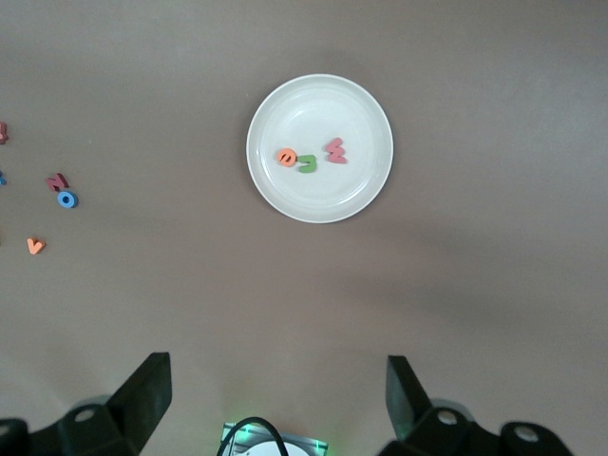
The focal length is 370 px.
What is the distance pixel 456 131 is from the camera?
1.652 ft

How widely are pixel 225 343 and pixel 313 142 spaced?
14.23 inches

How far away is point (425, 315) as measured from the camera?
58.5 centimetres

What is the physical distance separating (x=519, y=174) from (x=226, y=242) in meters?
0.438

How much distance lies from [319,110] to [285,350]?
38.6cm

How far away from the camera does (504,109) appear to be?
1.616ft

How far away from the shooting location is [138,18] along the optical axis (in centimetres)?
47.8

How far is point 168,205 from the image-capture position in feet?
1.813

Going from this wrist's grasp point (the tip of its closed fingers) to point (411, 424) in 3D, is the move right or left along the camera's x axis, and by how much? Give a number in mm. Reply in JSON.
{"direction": "right", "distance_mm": 44}

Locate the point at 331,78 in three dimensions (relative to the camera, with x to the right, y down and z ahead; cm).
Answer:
(3.2, -19.4, 47.1)

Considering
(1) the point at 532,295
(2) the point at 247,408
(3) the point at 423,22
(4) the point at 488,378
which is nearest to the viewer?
(3) the point at 423,22

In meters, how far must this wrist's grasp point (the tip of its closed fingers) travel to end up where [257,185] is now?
0.375

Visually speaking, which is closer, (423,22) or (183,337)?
(423,22)

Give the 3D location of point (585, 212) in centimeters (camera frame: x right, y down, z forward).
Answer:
(40.5, -2.5, 52.8)

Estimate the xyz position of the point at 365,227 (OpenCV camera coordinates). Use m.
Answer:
(0.087, -0.003, 0.549)

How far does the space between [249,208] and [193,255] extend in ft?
0.392

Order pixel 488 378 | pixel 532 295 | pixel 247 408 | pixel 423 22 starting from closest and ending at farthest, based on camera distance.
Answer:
pixel 423 22 < pixel 532 295 < pixel 488 378 < pixel 247 408

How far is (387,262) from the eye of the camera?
0.563m

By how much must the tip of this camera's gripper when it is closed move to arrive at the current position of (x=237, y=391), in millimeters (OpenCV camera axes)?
(-110, 227, 482)

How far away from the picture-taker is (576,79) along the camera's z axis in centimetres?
47.8

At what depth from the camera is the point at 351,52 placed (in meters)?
0.480

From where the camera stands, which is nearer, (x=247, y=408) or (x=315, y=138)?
(x=315, y=138)

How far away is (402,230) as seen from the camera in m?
0.547

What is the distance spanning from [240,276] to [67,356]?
1.165 ft

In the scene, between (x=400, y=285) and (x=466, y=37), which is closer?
(x=466, y=37)

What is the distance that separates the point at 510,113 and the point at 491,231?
0.548ft

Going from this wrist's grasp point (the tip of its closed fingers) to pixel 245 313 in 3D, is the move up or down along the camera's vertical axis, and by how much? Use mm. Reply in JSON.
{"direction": "down", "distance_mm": 78}
